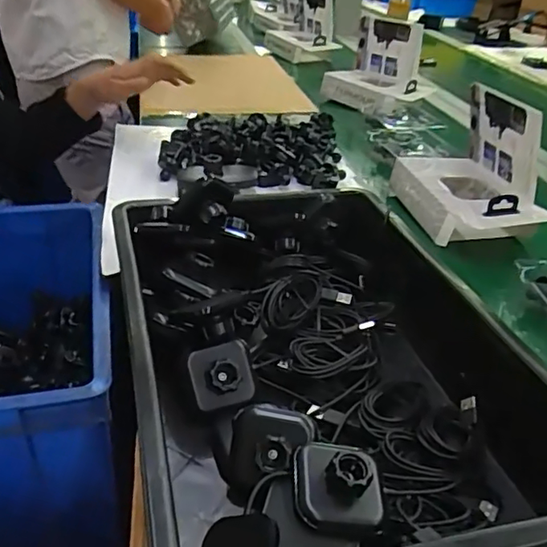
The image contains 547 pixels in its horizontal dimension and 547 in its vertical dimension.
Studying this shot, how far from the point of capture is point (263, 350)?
0.476m

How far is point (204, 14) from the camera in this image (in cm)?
162.9

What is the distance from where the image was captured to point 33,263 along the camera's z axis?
0.837m

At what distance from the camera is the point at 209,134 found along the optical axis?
2.908 feet

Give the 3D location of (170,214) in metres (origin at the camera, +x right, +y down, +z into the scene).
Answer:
(-0.096, -0.055, 0.521)

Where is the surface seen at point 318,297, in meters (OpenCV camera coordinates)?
(0.040, 0.022, 0.507)

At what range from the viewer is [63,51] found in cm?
120.2

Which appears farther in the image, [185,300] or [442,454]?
[185,300]

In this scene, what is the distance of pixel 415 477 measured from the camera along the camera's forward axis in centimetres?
37.3

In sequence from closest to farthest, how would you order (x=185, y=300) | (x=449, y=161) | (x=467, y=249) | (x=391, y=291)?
(x=185, y=300) → (x=391, y=291) → (x=467, y=249) → (x=449, y=161)

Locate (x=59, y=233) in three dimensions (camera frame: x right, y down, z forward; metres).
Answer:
(-0.316, -0.059, 0.820)

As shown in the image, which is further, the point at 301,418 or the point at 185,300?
the point at 185,300

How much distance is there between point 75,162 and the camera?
134.4 centimetres

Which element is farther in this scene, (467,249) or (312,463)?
(467,249)

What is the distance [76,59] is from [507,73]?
1.214 m

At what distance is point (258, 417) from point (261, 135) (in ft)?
1.929

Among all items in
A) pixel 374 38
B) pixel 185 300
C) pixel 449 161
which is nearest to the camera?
pixel 185 300

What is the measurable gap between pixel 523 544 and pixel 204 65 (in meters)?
1.553

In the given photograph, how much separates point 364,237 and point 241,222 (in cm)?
12.8

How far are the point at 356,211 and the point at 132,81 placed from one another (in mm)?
484

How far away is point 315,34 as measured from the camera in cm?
163.9

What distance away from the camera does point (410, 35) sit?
1204 mm

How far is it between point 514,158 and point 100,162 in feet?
3.031
